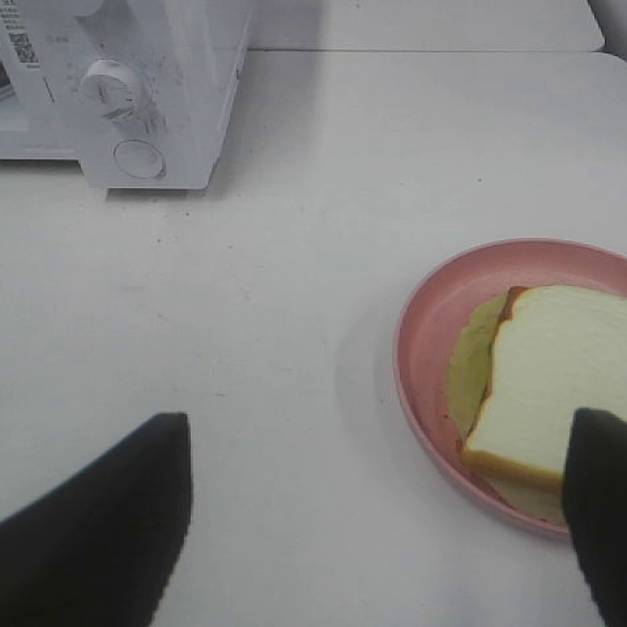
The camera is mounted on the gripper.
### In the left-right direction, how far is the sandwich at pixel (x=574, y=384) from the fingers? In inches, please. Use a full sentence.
The arm's lateral step to align the jaws with the sandwich at pixel (x=574, y=384) is 4.5 in to the right.

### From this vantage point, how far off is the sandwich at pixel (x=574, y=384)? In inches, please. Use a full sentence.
From the viewpoint of this photo, the sandwich at pixel (x=574, y=384) is 14.3 in away.

